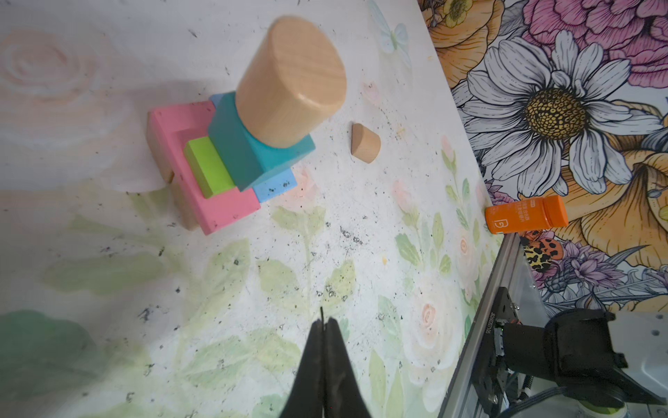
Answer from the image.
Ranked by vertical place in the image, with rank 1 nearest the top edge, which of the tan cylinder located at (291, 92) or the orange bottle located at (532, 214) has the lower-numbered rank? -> the tan cylinder
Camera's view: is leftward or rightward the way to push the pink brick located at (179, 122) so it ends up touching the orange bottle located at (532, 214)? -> rightward
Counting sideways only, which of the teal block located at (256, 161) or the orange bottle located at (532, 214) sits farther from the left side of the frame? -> the orange bottle
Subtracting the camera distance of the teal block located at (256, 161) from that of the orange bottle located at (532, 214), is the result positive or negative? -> positive
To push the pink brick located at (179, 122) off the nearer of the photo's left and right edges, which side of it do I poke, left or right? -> right
